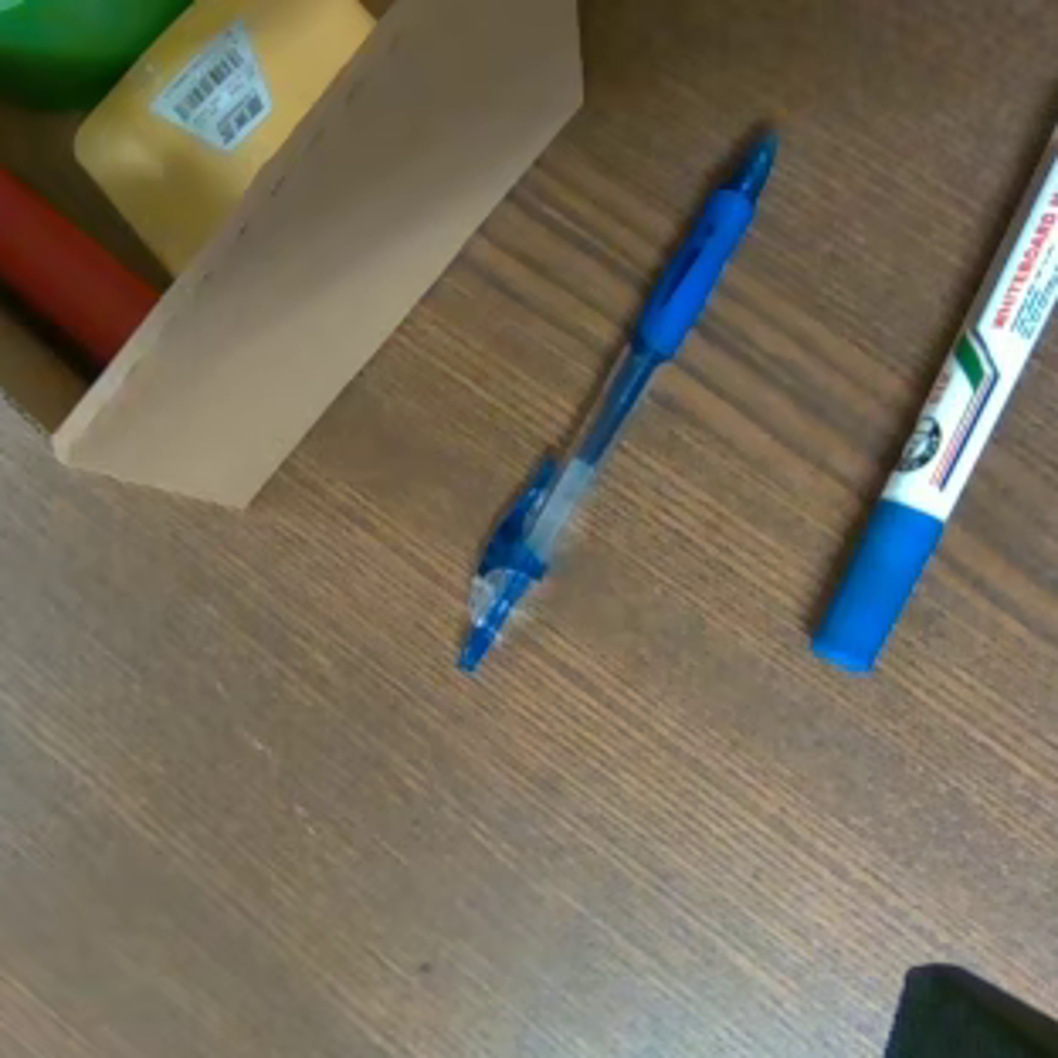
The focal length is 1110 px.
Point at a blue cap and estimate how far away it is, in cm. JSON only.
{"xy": [903, 530], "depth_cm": 24.5}
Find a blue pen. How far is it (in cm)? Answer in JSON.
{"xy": [527, 540], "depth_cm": 27.0}
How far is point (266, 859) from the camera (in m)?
0.29
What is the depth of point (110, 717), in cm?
30.2
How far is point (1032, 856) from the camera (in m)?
0.25
